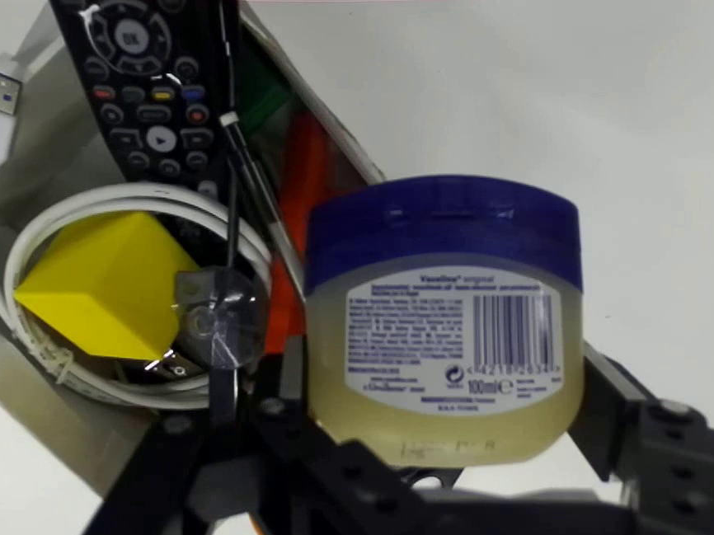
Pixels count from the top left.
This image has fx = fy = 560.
Quick question, how long is the white printed label?
(A) 11 cm
(B) 5 cm
=> (B) 5 cm
The white printed label less wide than 2 cm?
(A) Yes
(B) No
=> (B) No
Judging by the image, how wide do you think the barcode is?
(A) 2 cm
(B) 4 cm
=> (A) 2 cm
What's the depth to the white printed label?
(A) 8 cm
(B) 5 cm
(C) 21 cm
(D) 13 cm
=> (D) 13 cm
